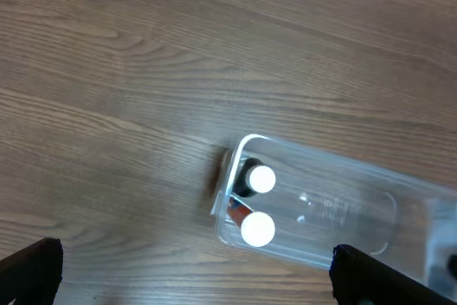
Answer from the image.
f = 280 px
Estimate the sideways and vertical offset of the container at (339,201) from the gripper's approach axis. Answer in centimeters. Shift 22.6cm right and 18.7cm down.
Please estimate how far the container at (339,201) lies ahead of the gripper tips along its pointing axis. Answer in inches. 11.5in from the fingertips.
